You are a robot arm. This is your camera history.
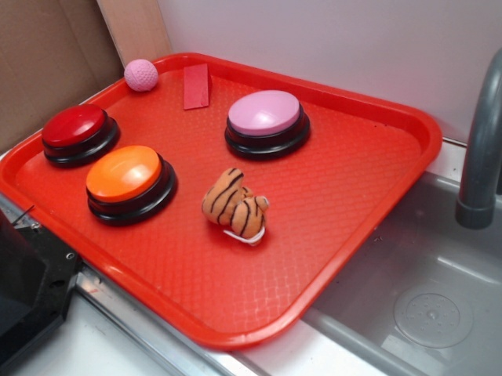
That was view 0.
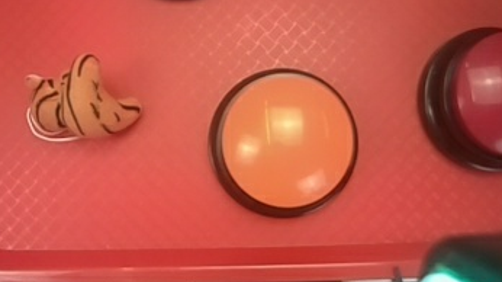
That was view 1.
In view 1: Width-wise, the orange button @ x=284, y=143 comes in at 82 mm.
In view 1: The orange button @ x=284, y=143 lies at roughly 258 mm from the camera.
